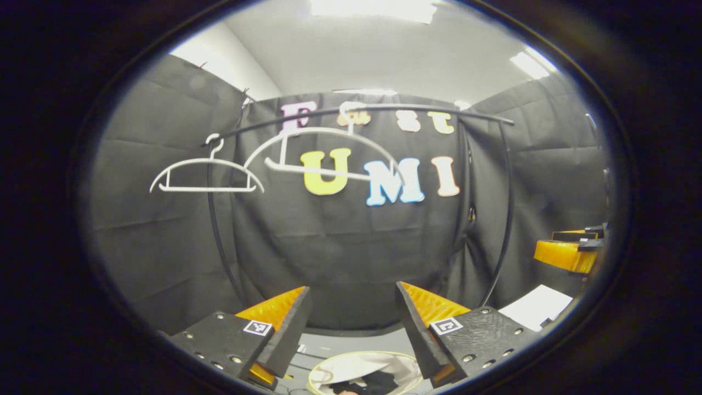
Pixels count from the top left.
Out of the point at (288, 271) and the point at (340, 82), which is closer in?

I'd say the point at (288, 271).

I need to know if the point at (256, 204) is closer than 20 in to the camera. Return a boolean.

false

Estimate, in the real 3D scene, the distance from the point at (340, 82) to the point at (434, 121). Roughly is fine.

About 80 in, straight-line.

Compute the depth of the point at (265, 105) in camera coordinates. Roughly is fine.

The depth is 47 in.

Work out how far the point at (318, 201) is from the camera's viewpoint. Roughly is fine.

Its depth is about 42 in.

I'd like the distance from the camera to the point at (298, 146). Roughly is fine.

45 in or so.

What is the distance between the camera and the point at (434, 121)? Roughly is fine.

I'd estimate 42 in.

